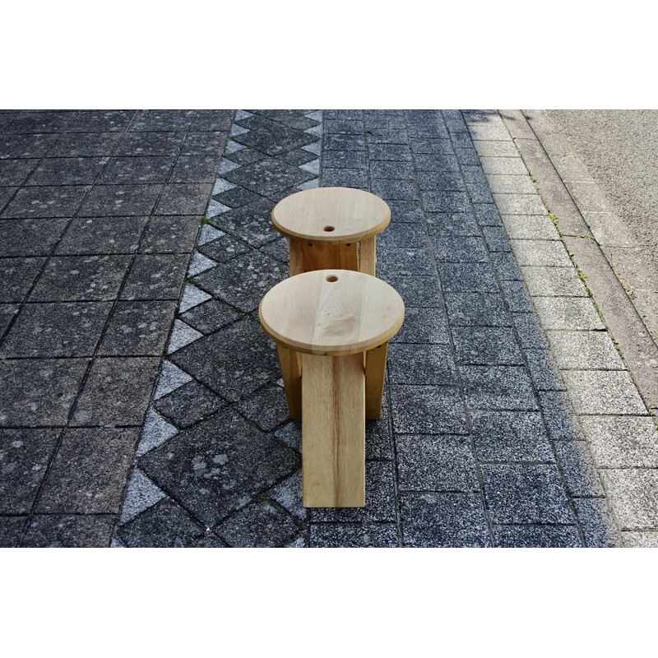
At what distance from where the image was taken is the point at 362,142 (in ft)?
18.8

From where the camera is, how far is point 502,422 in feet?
10.0

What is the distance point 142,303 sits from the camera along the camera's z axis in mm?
3834

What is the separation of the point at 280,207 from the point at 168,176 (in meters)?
2.50

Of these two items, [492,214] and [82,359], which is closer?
[82,359]

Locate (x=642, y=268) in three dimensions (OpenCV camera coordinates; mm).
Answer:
(2222, -428, 4184)

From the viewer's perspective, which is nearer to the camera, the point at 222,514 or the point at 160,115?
the point at 222,514

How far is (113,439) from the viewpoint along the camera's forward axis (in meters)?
2.99

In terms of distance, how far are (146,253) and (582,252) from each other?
3.16 meters

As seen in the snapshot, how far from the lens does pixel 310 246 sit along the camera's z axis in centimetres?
302

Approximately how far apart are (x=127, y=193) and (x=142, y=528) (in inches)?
126

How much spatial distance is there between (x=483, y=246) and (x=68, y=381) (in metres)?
2.94

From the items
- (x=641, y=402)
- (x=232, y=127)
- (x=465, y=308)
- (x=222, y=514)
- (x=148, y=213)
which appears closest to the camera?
(x=222, y=514)

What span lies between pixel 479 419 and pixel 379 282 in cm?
98

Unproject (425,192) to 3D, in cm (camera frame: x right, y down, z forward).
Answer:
(81, -115, 498)

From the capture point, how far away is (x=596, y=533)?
259 cm

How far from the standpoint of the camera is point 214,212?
470 centimetres

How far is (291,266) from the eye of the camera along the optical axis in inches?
123

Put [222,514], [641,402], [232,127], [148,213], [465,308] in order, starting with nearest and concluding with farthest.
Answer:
[222,514], [641,402], [465,308], [148,213], [232,127]

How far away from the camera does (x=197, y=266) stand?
163 inches

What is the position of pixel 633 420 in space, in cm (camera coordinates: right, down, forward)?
(158, 48, 307)

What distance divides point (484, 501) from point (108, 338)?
92.3 inches

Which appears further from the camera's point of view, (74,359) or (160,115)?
(160,115)
